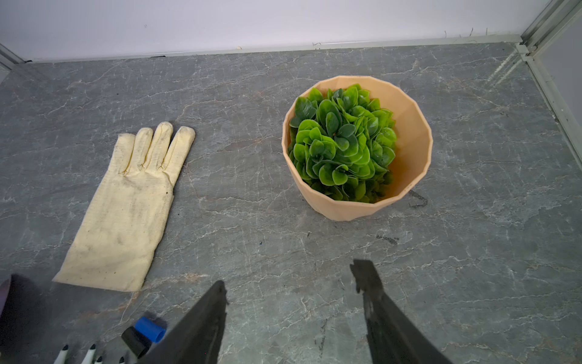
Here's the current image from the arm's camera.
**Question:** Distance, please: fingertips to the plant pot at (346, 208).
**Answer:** 9.1 centimeters.

